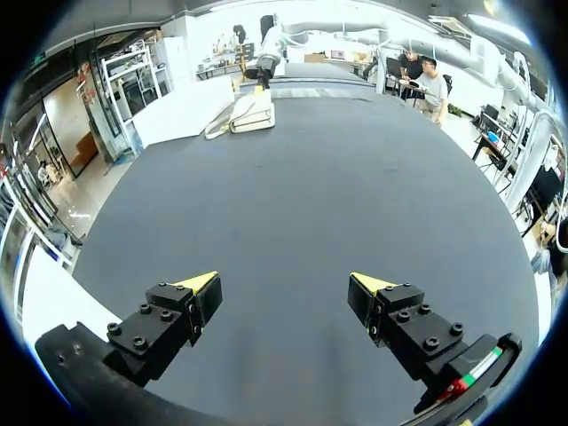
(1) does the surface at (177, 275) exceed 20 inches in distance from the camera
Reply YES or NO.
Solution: NO
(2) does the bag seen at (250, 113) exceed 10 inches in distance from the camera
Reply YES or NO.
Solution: YES
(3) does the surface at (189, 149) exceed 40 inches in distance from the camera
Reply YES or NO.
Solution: NO
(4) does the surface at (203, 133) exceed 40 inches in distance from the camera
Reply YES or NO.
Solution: NO
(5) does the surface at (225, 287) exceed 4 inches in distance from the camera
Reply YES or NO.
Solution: YES
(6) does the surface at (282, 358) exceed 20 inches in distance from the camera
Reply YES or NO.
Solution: NO
